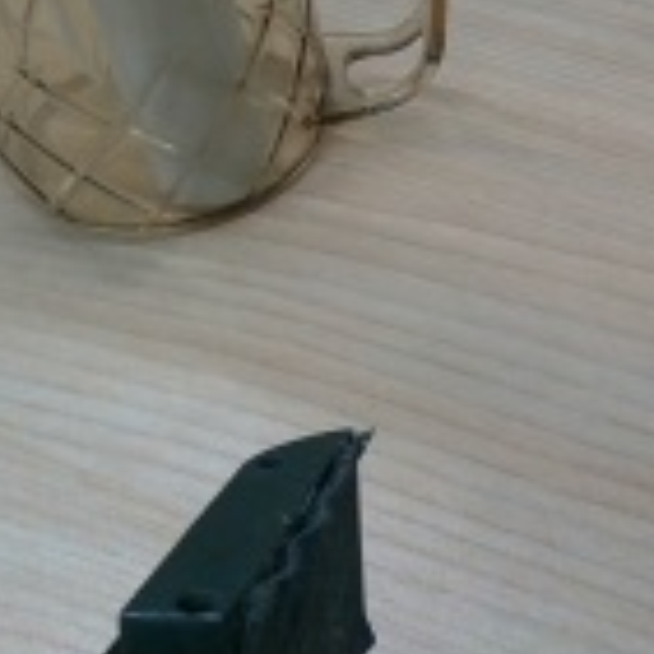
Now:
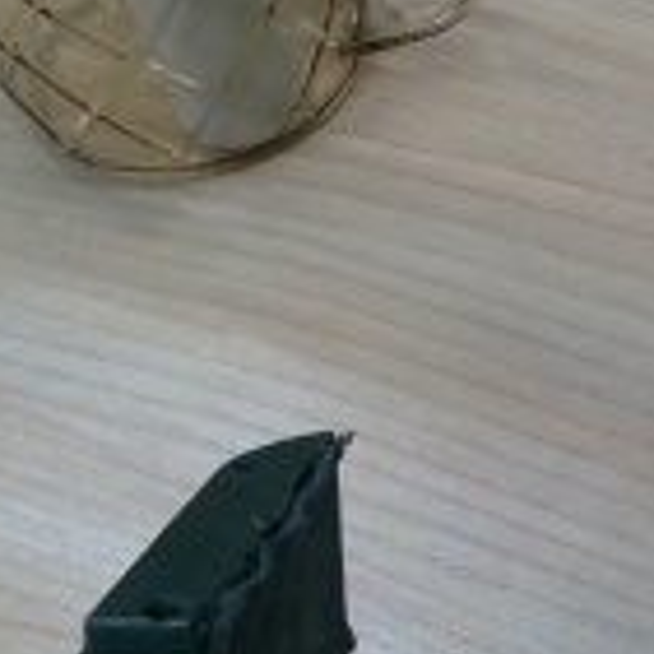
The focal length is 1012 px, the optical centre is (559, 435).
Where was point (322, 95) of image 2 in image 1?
[288, 160]
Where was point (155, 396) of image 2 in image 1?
[128, 426]
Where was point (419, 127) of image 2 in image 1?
[376, 190]
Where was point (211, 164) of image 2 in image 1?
[185, 221]
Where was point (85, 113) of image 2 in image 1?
[72, 174]
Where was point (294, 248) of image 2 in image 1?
[259, 295]
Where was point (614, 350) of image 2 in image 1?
[548, 383]
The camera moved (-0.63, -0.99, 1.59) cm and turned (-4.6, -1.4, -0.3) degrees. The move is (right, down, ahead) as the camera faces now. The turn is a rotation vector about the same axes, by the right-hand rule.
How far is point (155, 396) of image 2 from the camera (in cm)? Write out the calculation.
Same point in image 1: (128, 426)
Lens distortion: small
Without the rotation = (128, 426) rotated by (4.6, 1.4, 0.3) degrees = (156, 343)
Disparity in y = 343 - 396 = -53 px
Pixels from centre = 343 - 435 = -92 px
Depth = (focal length * move down - pixels from centre * move ahead) / disparity = (1012 * (-0.99) - (-92) * 1.59) / (-53) = (-1001.88 - (-146.28)) / (-53) = -855.6 / (-53) = 16.1 cm
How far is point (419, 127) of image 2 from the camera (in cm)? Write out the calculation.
Same point in image 1: (376, 190)
Lens distortion: small
Without the rotation = (376, 190) rotated by (4.6, 1.4, 0.3) degrees = (399, 102)
Disparity in y = 102 - 127 = -25 px
Pixels from centre = 102 - 435 = -333 px
Depth = (focal length * move down - pixels from centre * move ahead) / disparity = (1012 * (-0.99) - (-333) * 1.59) / (-25) = (-1001.88 - (-529.47)) / (-25) = -472.41 / (-25) = 18.9 cm
